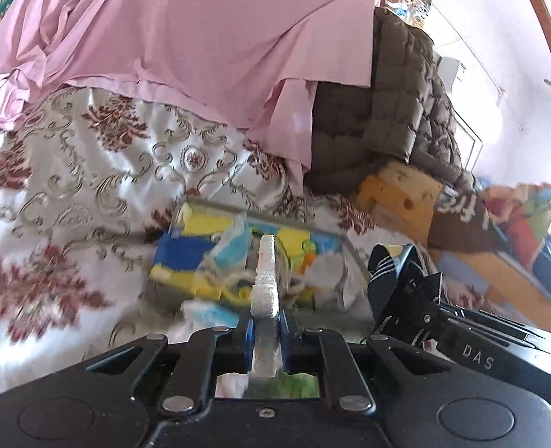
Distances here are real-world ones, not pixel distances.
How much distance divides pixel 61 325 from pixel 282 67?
36.96 inches

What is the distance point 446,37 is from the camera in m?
1.356

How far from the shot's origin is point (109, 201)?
45.2cm

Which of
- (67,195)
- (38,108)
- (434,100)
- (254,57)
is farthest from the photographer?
(254,57)

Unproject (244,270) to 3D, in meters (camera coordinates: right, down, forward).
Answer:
(-0.039, 0.060, 0.383)

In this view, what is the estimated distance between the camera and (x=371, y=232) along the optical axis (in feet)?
2.125

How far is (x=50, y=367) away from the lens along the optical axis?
0.193 m

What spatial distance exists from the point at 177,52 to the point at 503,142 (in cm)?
269.0

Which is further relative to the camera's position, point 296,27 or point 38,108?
point 296,27

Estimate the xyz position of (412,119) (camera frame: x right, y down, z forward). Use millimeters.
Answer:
(363, -282, 708)

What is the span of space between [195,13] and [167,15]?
0.326ft

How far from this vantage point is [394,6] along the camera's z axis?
43.28 inches

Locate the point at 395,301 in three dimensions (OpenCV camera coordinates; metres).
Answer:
(0.086, 0.054, 0.198)

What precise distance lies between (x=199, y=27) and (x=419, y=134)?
2.587ft

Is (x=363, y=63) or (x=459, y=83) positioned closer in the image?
(x=363, y=63)

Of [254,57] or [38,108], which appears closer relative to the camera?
[38,108]

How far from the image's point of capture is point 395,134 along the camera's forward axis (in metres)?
0.705

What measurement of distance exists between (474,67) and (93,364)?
93.71 inches

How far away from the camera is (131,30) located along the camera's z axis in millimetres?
721

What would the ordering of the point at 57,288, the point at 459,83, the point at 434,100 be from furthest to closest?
the point at 459,83 > the point at 434,100 > the point at 57,288

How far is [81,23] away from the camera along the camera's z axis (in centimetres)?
62.1

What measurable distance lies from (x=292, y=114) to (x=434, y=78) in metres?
0.565

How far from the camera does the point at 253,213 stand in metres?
0.595
